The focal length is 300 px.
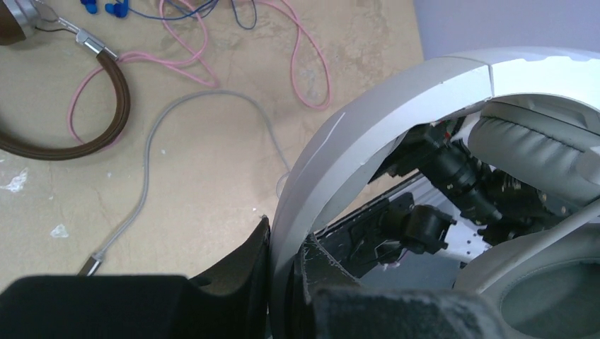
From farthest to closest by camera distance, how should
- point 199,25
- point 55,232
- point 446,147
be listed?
point 199,25, point 55,232, point 446,147

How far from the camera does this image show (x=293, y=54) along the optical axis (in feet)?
1.73

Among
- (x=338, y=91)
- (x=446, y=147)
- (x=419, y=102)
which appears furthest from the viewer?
(x=338, y=91)

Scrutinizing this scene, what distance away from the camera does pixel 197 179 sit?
0.45 metres

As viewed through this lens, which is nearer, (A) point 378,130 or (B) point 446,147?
(A) point 378,130

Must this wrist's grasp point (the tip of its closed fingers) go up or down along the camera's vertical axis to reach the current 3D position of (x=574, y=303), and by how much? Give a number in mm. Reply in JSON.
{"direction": "down", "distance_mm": 37}

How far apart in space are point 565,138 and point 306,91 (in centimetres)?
47.3

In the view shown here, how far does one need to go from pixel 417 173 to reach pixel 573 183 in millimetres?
634

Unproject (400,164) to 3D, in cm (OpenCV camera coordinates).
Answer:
(10.2, -0.9, 32.2)

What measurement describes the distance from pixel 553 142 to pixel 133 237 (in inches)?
17.61

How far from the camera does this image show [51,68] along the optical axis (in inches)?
13.75

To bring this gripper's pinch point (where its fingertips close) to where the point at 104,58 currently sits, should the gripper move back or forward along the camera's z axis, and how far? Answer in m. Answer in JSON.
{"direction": "forward", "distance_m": 0.199}

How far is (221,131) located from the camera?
1.524 ft

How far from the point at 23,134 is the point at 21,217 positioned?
9.4cm

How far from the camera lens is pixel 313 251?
0.10 metres

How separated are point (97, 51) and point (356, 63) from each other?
442 millimetres

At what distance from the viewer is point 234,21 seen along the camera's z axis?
46.7 cm

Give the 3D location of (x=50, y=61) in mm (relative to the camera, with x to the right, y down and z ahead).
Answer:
(-294, -128, 348)

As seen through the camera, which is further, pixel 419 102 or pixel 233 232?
pixel 233 232

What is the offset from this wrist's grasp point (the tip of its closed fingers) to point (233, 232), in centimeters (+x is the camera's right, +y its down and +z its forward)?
(-10.6, 7.1, 33.6)

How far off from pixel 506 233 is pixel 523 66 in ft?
1.04

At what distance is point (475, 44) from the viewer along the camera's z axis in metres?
0.66

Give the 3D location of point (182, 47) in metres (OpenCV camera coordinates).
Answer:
(-0.172, -0.177, 0.428)

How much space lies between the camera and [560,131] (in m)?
0.10

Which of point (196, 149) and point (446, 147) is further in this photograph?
point (196, 149)

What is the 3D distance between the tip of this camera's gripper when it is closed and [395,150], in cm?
20.2

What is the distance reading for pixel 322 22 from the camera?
56.0cm
